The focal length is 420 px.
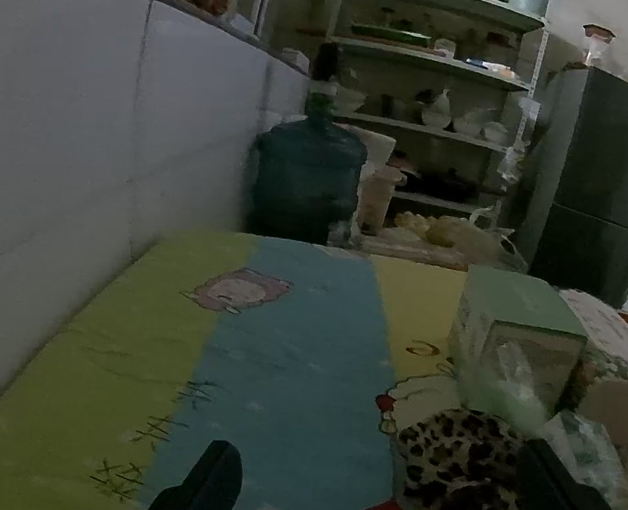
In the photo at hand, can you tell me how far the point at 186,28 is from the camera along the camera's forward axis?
0.423 m

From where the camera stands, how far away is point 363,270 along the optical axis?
0.415 m

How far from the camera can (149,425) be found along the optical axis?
193 mm

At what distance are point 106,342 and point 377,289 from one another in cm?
23.9

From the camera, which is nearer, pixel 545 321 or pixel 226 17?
pixel 545 321

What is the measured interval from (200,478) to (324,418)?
0.457ft

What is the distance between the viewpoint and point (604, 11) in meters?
1.745

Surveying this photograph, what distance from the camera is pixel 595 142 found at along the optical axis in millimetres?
1561

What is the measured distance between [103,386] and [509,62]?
7.643ft

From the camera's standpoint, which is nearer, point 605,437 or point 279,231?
point 605,437

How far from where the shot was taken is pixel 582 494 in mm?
65

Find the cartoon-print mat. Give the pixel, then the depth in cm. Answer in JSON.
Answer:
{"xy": [278, 375], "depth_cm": 24.6}

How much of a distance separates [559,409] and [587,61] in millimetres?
2319

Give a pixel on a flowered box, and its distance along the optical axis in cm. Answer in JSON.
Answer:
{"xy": [622, 361], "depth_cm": 19.5}

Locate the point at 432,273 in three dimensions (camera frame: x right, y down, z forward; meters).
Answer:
(0.127, 0.019, 0.434)

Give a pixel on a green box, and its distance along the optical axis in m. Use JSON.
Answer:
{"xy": [515, 336], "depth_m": 0.207}

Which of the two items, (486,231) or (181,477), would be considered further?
(486,231)

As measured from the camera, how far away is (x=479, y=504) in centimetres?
13.8

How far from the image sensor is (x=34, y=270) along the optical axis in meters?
0.247

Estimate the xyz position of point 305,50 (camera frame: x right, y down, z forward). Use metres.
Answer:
(-0.074, -0.959, 1.767)

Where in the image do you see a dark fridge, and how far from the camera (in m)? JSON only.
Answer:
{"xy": [602, 186], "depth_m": 1.632}

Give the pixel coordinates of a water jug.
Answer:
(309,179)
